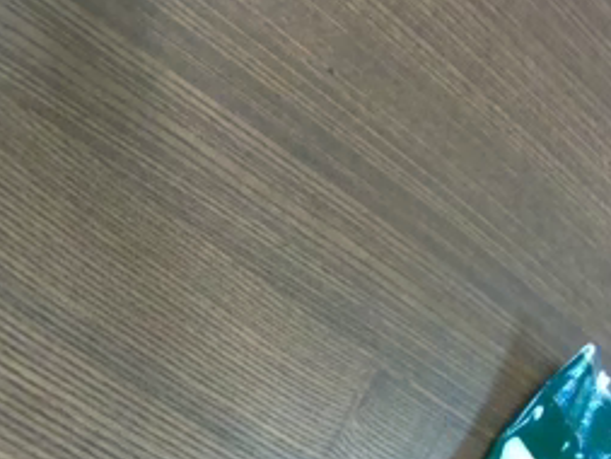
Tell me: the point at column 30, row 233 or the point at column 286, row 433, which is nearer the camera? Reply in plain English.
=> The closer one is the point at column 30, row 233.
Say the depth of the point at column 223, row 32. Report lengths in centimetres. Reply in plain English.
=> About 26 cm from the camera.
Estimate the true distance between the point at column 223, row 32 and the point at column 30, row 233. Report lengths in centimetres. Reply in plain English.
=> I'd say 9 cm.
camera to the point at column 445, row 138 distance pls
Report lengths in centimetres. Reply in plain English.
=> Maybe 30 cm.
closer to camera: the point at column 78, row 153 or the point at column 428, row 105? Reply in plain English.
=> The point at column 78, row 153.
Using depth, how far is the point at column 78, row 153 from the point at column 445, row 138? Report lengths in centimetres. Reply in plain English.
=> Around 14 cm, point to point.
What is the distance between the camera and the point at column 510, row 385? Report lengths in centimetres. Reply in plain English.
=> It's 31 cm away.
